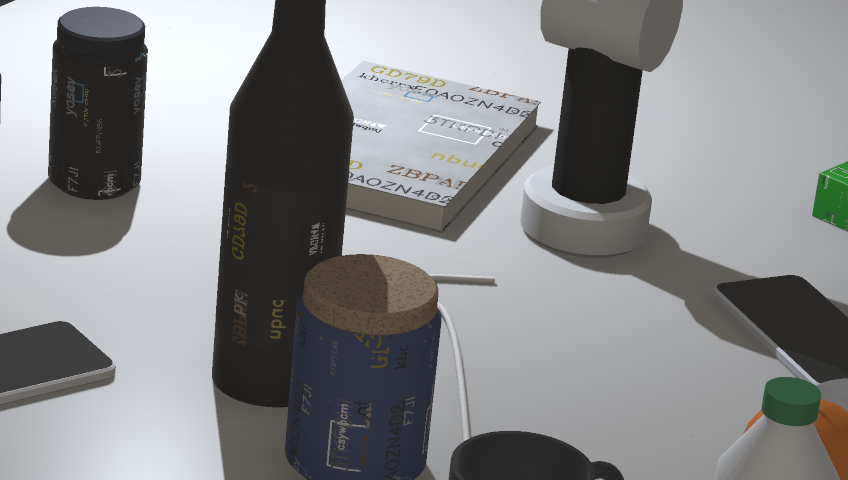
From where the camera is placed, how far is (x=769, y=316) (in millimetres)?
1916

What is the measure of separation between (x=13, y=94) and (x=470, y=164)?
1.202 feet

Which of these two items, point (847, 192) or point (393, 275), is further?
point (847, 192)

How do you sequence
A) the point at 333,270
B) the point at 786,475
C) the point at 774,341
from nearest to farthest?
the point at 786,475, the point at 333,270, the point at 774,341

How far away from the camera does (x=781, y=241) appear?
204.5cm

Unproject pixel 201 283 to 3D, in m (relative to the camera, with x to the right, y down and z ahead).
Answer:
(-0.151, 0.030, 1.900)

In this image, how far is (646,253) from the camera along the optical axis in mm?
2006

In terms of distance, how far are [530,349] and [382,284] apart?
0.764 feet

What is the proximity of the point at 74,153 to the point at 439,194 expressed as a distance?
26.2 centimetres

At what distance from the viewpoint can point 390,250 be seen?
77.63 inches

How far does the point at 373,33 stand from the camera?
7.666ft

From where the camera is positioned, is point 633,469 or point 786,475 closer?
point 786,475

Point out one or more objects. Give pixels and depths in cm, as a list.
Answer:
- jar (363, 370): 162.8 cm

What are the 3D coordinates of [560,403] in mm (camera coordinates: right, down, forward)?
(88, 105, 1795)

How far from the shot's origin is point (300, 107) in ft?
5.495

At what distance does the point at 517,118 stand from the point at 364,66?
14.2 centimetres

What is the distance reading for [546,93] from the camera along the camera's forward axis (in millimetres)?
2255

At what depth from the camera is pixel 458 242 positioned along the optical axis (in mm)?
1993
